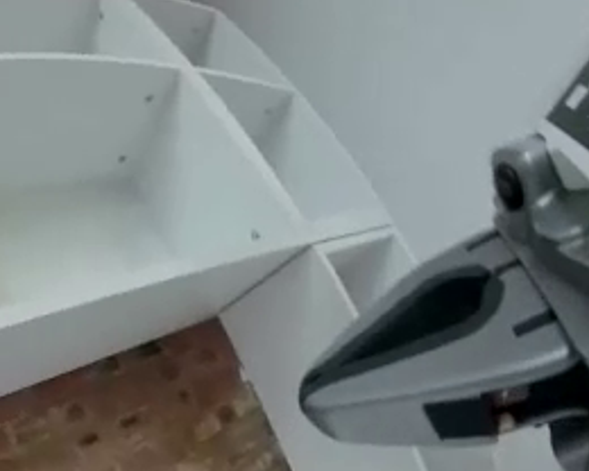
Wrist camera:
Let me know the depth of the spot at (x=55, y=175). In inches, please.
19.3
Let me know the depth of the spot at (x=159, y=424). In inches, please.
18.3
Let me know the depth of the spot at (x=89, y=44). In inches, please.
25.2
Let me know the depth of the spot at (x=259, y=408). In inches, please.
24.6
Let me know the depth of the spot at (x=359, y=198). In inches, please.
28.1
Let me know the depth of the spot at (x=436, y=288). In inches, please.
6.2
